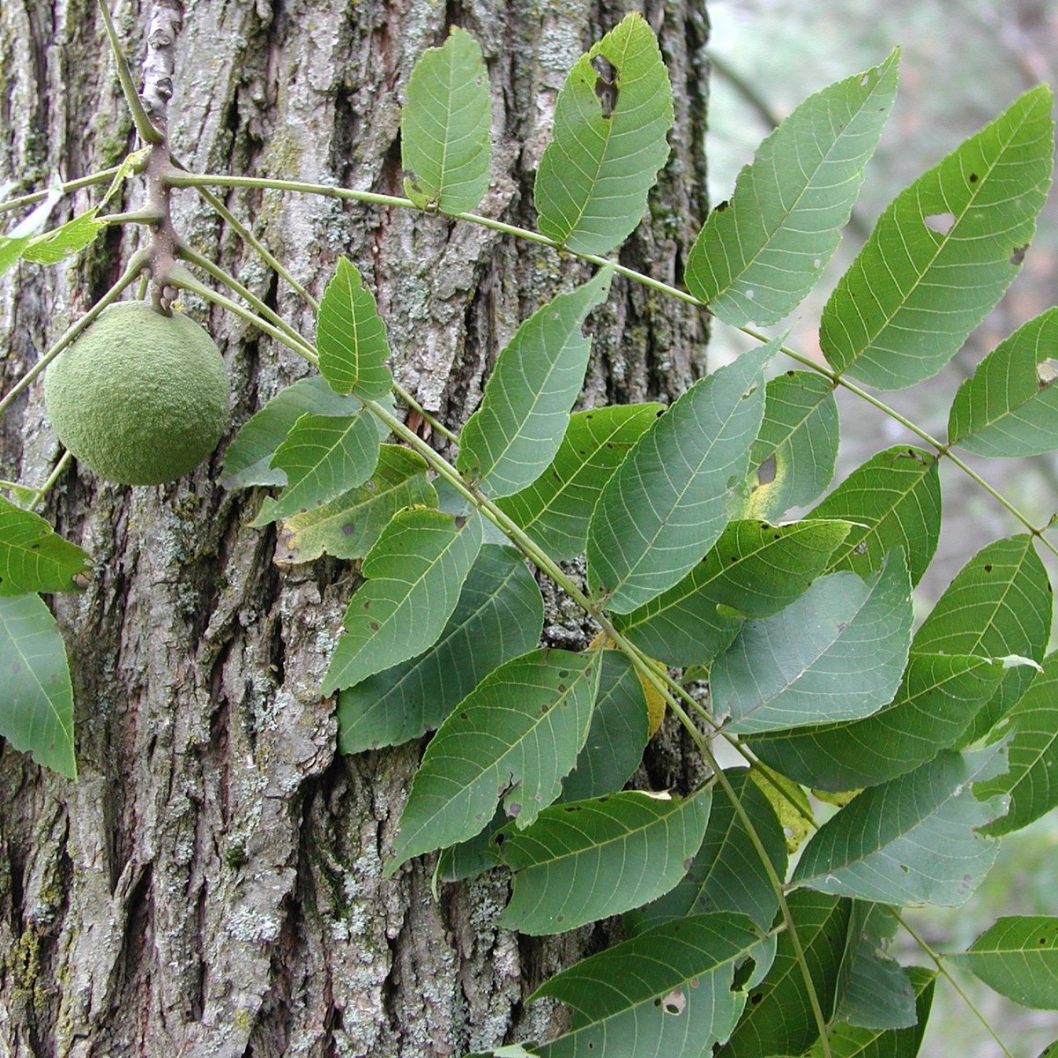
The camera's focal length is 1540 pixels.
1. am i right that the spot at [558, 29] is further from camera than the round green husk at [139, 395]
Yes.
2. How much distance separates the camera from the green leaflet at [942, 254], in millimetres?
Around 407 mm.
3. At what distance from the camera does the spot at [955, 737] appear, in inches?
Around 15.3 in.
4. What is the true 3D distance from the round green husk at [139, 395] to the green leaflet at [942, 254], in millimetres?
Around 214 mm.
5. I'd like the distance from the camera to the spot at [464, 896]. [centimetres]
Around 41.0 cm.
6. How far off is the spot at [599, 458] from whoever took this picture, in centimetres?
Around 40.9 cm.
